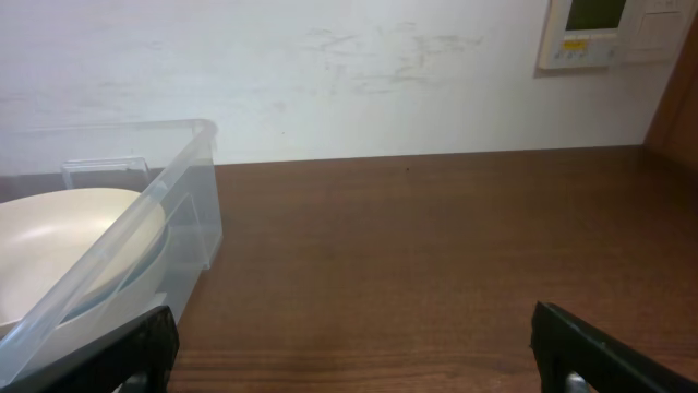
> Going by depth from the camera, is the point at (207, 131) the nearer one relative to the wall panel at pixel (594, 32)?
Yes.
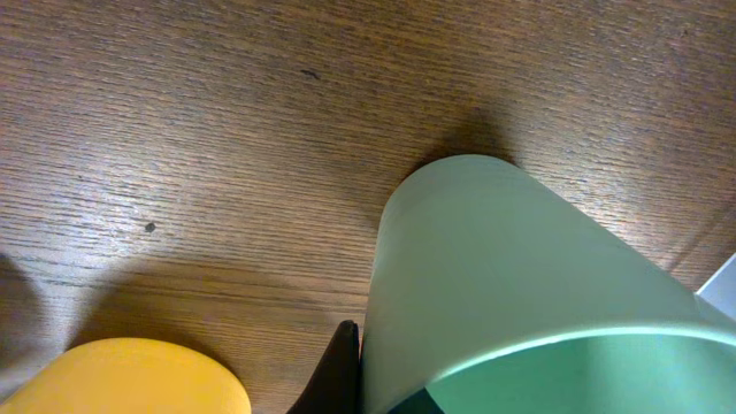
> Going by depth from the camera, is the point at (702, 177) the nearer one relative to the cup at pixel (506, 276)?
No.
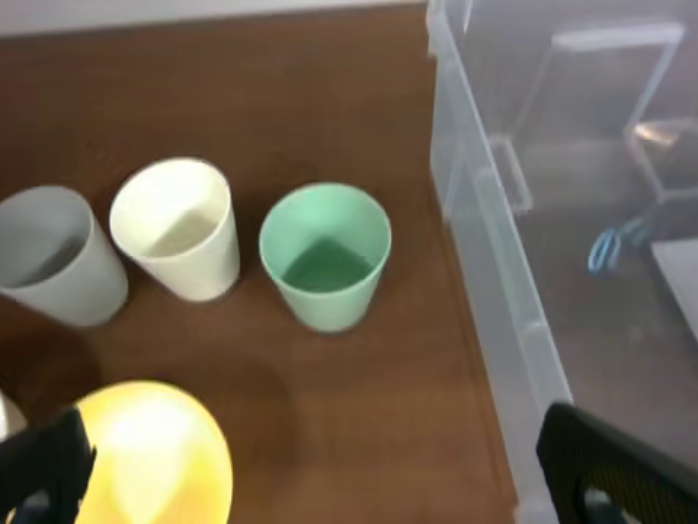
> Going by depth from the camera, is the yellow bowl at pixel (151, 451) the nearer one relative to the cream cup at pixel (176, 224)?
Yes.
